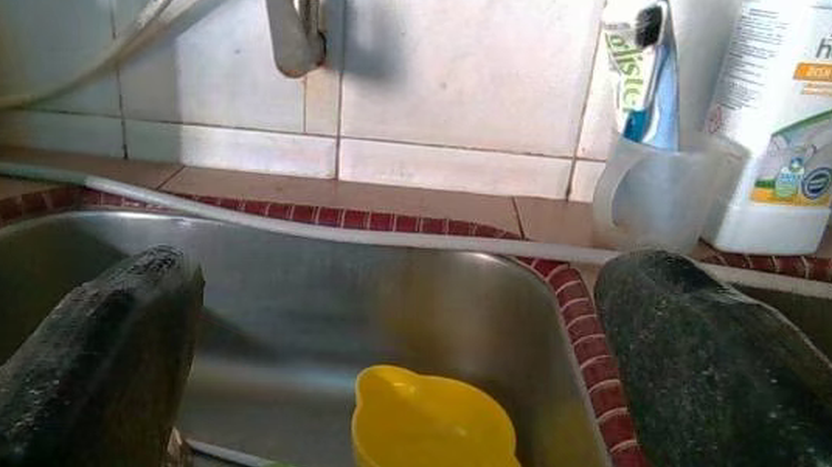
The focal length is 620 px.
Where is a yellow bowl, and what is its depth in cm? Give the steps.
Pixel: (432, 441)
Endpoints: (352, 443), (514, 447)
Size in the image = sqrt((514 - 352)^2 + (447 - 443)^2) = 162 px
Real size: about 10.2 cm
Distance from the camera = focal length * real size / size in the image = 620 * 10.2 / 162 = 39.0 cm
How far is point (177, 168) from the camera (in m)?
0.530
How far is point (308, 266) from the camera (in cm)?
46.6
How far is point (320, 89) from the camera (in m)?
0.502
